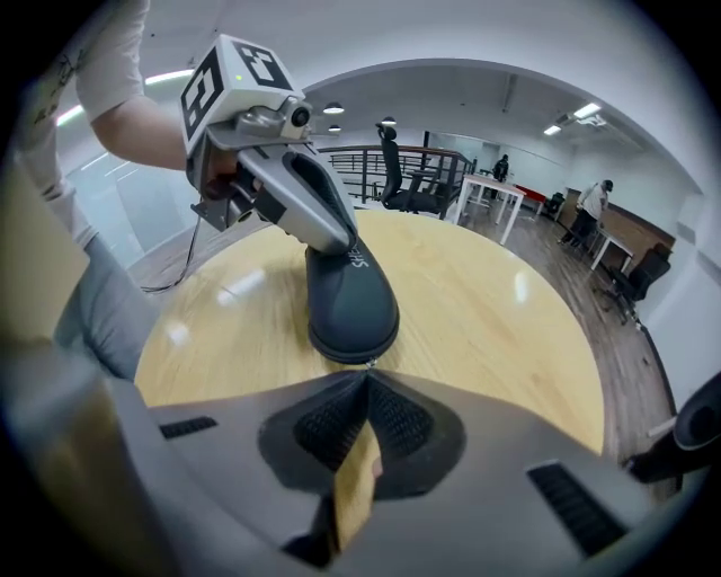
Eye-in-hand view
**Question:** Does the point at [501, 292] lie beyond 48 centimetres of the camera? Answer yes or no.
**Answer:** no

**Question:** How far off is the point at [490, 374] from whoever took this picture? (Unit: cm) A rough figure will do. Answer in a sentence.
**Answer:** Looking through the camera, the point at [490, 374] is about 12 centimetres away.

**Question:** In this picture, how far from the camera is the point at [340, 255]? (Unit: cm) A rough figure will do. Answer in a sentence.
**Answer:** Looking through the camera, the point at [340, 255] is about 13 centimetres away.

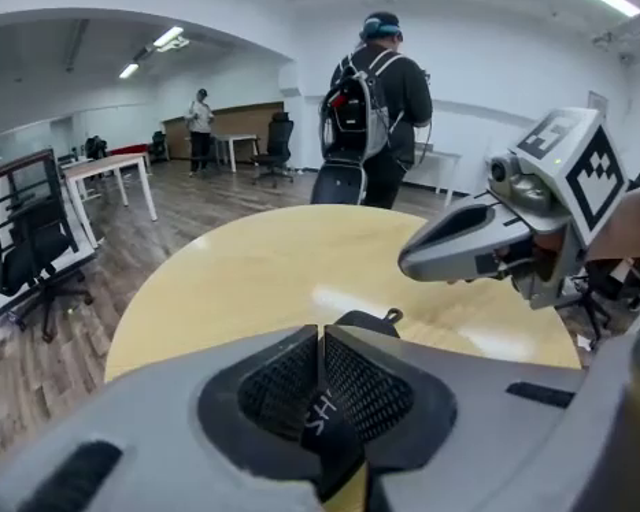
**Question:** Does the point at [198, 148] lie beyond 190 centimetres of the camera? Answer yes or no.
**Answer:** yes

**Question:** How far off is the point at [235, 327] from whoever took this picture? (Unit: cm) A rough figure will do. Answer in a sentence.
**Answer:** Looking through the camera, the point at [235, 327] is about 21 centimetres away.

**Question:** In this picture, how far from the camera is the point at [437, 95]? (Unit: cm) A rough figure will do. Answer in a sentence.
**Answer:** Looking through the camera, the point at [437, 95] is about 232 centimetres away.

